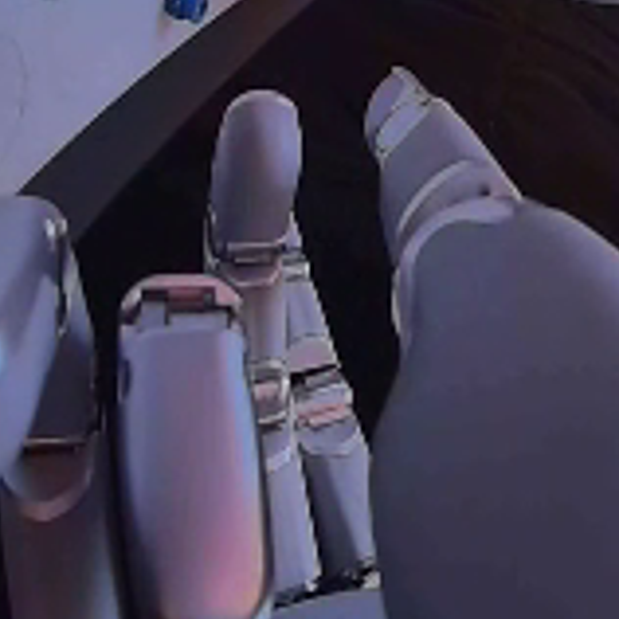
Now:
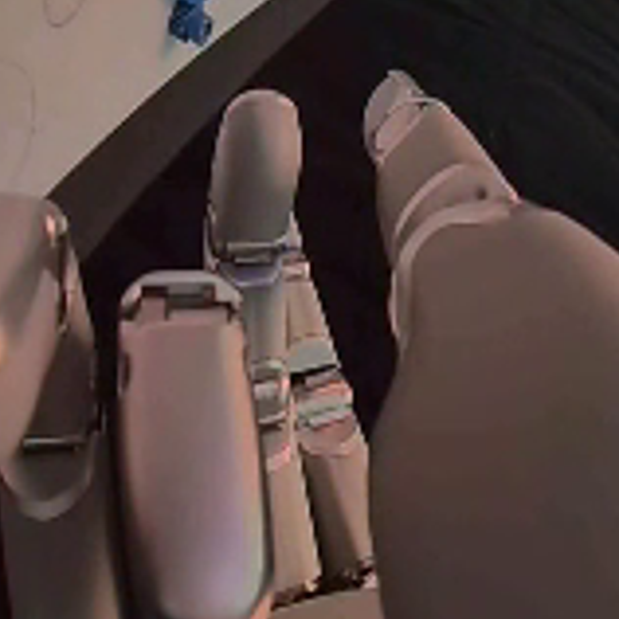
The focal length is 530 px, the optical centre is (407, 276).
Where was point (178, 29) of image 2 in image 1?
[172, 6]
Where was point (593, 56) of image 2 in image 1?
[593, 51]
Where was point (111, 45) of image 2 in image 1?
[104, 19]
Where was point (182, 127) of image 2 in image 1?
[177, 107]
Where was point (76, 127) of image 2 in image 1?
[68, 103]
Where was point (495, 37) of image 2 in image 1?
[495, 29]
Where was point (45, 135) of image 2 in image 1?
[36, 109]
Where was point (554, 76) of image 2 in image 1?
[554, 69]
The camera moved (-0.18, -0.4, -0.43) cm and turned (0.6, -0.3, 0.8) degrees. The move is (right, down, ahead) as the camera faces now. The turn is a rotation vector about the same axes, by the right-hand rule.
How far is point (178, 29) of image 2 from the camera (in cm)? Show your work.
Match in image 1: (172, 6)
Lens distortion: too large to triangulate
Estimated depth ≈ 27.2 cm
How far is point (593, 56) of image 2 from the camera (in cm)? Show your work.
Match in image 1: (593, 51)
Lens distortion: too large to triangulate
Estimated depth ≈ 184.7 cm
